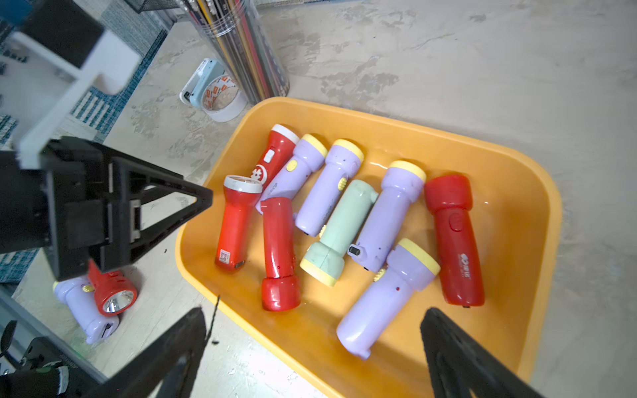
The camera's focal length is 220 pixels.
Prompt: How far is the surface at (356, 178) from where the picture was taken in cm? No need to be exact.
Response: 32

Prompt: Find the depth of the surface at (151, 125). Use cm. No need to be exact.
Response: 50

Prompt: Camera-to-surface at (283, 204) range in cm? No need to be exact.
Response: 27

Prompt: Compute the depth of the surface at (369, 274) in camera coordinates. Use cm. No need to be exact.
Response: 27

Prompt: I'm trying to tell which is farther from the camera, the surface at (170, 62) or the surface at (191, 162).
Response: surface at (170, 62)

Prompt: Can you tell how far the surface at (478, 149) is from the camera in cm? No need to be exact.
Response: 22

